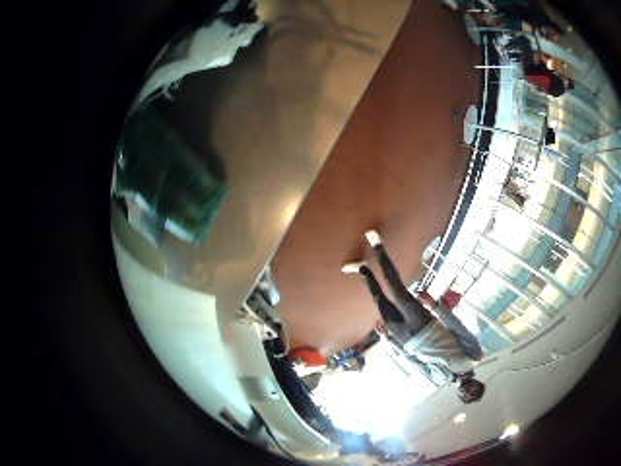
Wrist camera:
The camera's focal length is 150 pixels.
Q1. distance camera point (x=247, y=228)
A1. 6.8 cm or so.

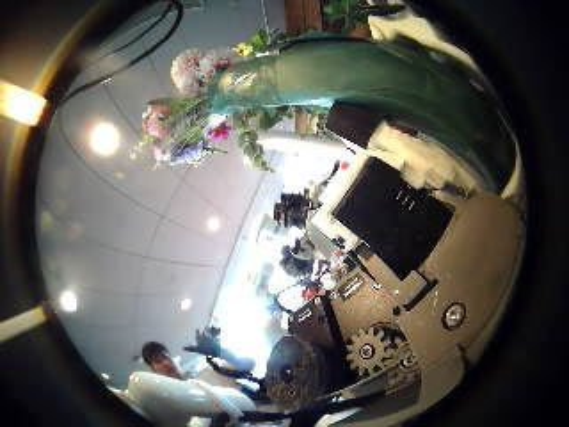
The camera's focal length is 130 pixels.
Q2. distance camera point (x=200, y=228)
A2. 203.4 cm or so.

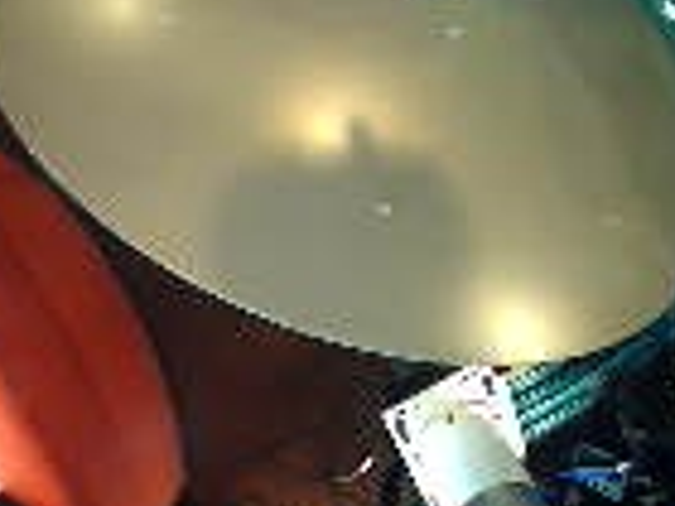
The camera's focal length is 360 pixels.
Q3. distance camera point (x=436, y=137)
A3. 28.9 cm or so.

